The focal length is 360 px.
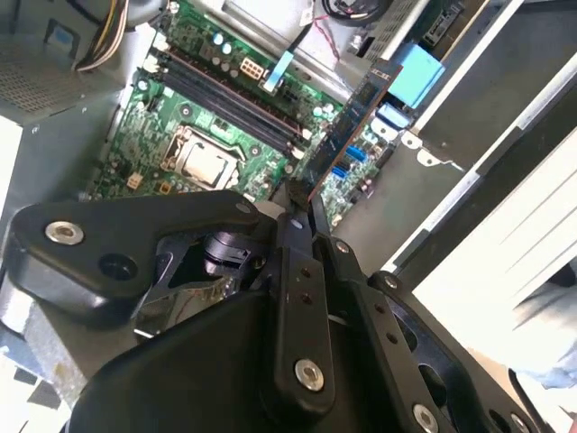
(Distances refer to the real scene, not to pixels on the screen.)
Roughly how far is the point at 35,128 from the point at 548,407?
1321mm

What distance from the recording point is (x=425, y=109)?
202 millimetres

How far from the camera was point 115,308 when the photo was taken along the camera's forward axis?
6.4cm

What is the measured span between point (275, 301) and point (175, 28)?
0.303 metres

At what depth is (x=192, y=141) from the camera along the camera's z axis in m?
0.347

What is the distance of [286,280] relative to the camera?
0.085 meters

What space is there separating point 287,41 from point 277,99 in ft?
0.173

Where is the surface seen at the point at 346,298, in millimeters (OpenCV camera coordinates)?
(16, 22, 97)

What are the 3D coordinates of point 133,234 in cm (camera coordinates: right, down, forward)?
(-3.4, 0.4, 7.8)

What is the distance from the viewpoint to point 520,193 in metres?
0.405

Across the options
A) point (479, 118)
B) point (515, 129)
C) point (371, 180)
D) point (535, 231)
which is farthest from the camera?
point (535, 231)

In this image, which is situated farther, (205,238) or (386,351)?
(205,238)

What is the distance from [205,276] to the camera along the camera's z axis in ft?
0.338

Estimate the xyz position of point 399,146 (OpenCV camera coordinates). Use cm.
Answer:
(11.2, -6.9, 35.6)

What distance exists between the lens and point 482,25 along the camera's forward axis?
0.189 metres

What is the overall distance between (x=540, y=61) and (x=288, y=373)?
256 millimetres

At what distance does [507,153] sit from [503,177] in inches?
0.53

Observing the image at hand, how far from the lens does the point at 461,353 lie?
95 mm

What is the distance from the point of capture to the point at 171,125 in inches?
13.55

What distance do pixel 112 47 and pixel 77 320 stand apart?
0.313m

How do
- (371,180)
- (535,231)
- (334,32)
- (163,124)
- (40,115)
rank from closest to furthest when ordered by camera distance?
(40,115) < (334,32) < (163,124) < (371,180) < (535,231)

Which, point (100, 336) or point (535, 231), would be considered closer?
point (100, 336)

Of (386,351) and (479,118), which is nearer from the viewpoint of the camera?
(386,351)
